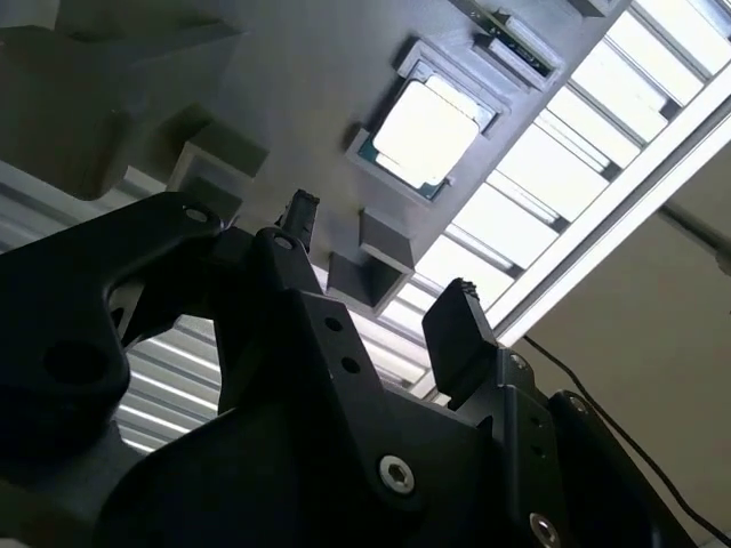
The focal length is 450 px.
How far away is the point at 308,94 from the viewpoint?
225mm

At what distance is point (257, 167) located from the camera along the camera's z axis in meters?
0.223

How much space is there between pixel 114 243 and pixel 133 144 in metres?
0.040

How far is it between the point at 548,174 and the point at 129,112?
223mm

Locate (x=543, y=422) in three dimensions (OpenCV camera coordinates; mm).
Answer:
(37, 31, 94)

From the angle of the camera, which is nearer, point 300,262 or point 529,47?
point 300,262

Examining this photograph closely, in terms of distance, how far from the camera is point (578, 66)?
0.226 meters

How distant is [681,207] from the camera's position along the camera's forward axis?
1.641ft

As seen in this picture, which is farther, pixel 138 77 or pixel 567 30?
pixel 567 30

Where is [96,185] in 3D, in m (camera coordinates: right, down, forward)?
(-0.063, -0.021, 0.105)

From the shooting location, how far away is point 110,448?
0.061 metres

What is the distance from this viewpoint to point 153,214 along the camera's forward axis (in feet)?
0.309

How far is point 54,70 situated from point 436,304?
121 millimetres

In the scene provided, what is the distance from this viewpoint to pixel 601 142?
0.811ft

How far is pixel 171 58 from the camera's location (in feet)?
0.442

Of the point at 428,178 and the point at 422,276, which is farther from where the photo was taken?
the point at 422,276

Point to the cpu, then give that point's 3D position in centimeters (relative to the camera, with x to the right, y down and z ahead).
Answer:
(426, 127), at (3.0, -7.1, 21.9)

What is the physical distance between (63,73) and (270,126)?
0.146m
